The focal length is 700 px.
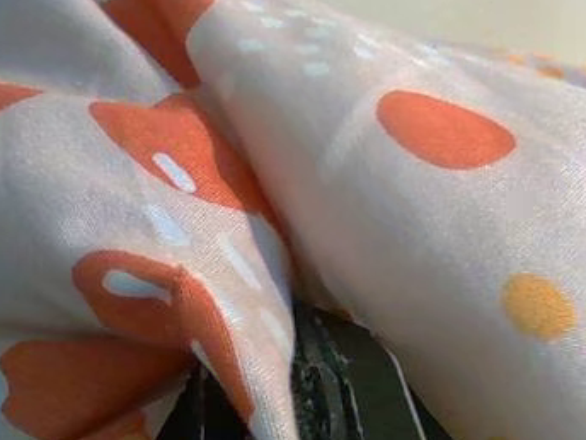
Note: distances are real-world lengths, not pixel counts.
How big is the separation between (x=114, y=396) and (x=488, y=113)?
0.205ft

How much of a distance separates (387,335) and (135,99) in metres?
0.051

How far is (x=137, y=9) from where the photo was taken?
11.3 centimetres

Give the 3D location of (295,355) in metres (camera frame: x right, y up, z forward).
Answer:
(0.000, -0.016, 0.078)

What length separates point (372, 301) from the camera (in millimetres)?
84

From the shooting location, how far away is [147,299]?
0.074 meters

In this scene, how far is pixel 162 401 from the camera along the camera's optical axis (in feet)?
0.285

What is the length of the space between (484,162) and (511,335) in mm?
23

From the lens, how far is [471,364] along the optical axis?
0.248ft

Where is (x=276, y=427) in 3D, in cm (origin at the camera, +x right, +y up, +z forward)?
(-0.2, -2.0, 6.4)

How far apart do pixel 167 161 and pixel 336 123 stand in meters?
0.022

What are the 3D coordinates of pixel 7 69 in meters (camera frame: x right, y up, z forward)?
(-0.048, 0.025, 0.112)

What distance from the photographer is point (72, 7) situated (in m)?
0.112

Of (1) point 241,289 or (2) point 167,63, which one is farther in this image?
(2) point 167,63

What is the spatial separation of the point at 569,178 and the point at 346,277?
2.9cm

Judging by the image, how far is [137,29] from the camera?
11.3 cm

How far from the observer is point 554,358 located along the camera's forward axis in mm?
71

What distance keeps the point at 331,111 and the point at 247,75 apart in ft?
0.047

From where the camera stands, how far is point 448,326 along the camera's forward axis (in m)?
0.077

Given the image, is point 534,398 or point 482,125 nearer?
point 534,398
